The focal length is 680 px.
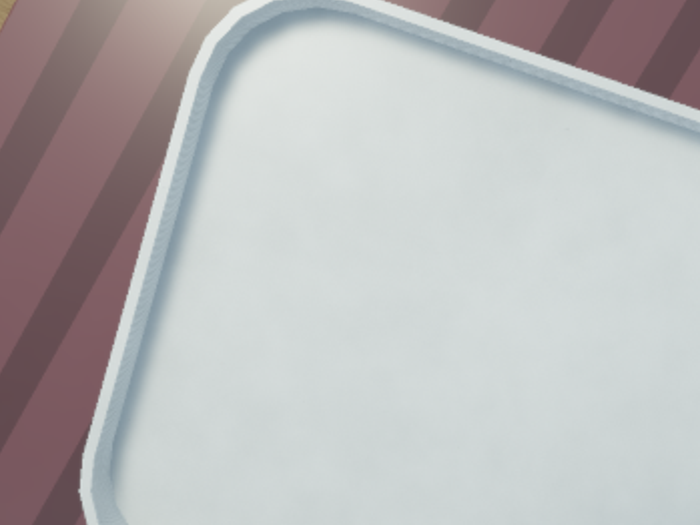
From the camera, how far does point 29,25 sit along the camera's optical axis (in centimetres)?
29.6

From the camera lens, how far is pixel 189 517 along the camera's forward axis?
1.006ft

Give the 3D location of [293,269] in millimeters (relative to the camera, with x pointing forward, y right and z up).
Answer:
(292, -22, -3)

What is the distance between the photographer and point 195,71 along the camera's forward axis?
271 millimetres

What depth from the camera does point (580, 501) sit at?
0.290 meters

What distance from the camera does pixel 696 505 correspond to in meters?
0.285

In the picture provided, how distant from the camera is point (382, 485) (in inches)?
11.71

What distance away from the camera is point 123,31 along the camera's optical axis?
0.293 metres

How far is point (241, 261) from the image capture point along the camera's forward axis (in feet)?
0.964

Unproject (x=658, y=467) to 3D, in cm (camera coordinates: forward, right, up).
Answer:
(28.5, 13.7, -9.2)
